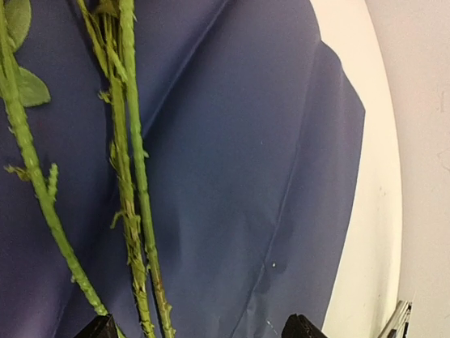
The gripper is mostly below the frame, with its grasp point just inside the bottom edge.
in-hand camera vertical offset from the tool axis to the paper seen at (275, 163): Up by 0.016 metres
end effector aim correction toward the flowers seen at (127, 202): Left by 0.037 metres, then up by 0.026 metres
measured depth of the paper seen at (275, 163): 0.207 metres
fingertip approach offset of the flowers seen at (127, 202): 0.052 metres
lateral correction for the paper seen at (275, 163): Right
